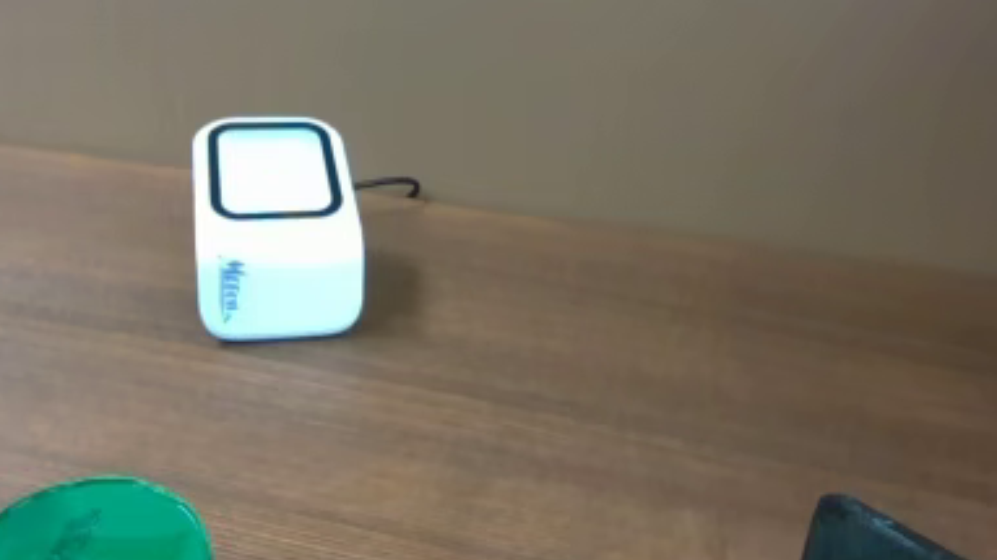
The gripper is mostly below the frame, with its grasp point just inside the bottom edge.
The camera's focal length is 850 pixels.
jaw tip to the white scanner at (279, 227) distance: 36.0 centimeters.
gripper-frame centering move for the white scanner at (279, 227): Left 6.4 centimeters, down 11.7 centimeters.
